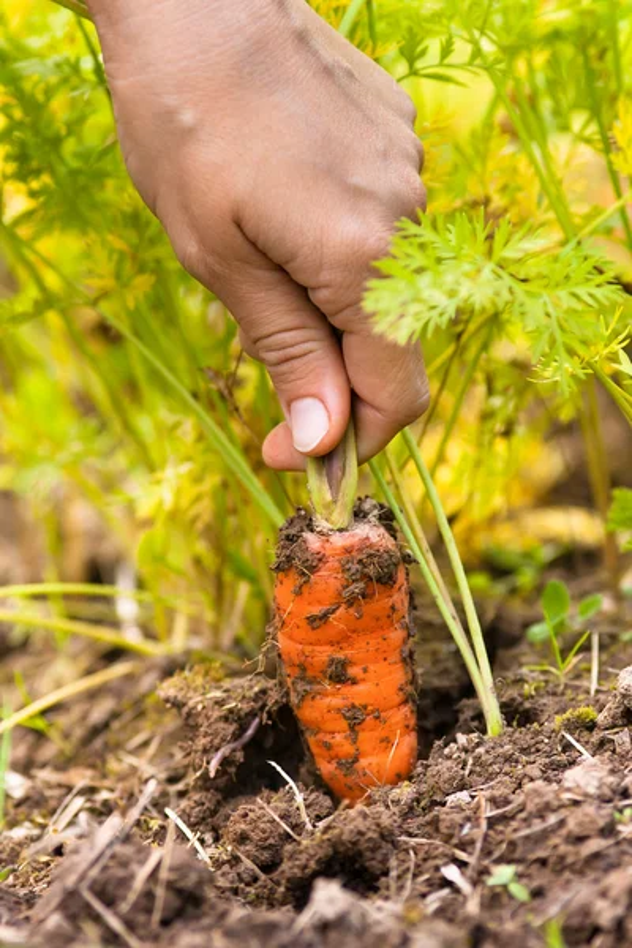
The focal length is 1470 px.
(1) Camera-to-green sprout seen at <563, 624> range?
Solution: Around 51.6cm.
(2) I'd like the distance from the camera to the carrot stem seen at <462, 586>.
Solution: Around 43.9cm.
(3) Which of these is closer to the viewer: the spot at <500, 640> or the spot at <307, 283>?
Solution: The spot at <307, 283>.
(4) Estimate the real-world distance between the green sprout seen at <563, 624> and the carrot stem seen at <462, 586>.
Solution: Around 9.0cm.
(5) Estimate the distance from the camera to the spot at <225, 70>.
Solution: Around 37.5cm.
(6) What's the straight distance from the spot at <307, 283> over to the spot at <500, 640>?
Solution: Around 19.7cm.
